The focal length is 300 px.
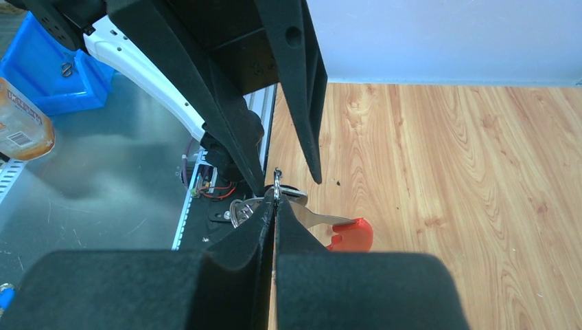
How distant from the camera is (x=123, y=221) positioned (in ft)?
1.623

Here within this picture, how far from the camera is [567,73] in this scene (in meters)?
0.665

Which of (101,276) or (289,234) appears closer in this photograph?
(101,276)

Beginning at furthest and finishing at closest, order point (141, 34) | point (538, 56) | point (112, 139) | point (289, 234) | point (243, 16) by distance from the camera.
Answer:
point (538, 56)
point (112, 139)
point (243, 16)
point (141, 34)
point (289, 234)

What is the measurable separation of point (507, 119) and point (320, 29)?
420mm

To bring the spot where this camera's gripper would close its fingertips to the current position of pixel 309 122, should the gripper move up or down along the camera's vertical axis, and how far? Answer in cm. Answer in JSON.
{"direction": "up", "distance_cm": 4.1}

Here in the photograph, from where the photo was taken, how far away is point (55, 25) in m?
0.357

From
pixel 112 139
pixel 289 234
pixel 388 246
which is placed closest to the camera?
pixel 289 234

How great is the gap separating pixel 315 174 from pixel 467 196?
1.442 feet

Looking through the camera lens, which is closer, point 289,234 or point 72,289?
point 72,289

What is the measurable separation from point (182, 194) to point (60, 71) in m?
0.476

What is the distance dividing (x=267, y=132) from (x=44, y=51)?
0.544 metres

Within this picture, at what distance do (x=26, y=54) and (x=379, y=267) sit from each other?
0.833 m

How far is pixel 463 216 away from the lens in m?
0.478

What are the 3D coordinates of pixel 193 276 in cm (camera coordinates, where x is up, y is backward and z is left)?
(-1.3, -3.3, 1.0)

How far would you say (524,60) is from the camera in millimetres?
645

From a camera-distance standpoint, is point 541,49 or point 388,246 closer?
point 388,246

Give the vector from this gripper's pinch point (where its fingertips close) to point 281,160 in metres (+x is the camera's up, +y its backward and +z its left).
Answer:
(0.025, -0.403, 0.006)

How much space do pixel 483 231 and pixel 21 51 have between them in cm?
92.5

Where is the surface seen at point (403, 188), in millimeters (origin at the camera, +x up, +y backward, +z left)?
(-43, -511, -199)

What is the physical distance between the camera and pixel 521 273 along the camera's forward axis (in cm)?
42.7

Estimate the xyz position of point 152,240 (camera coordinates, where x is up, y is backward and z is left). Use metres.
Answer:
(-0.124, -0.475, 0.220)

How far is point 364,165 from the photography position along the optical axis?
53.8cm

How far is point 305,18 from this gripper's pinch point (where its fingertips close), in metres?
0.096

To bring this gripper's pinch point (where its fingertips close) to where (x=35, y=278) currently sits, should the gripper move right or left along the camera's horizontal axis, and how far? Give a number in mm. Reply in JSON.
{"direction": "left", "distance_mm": 22}

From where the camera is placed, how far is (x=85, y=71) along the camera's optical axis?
0.582 metres

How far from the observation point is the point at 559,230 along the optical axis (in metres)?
0.459
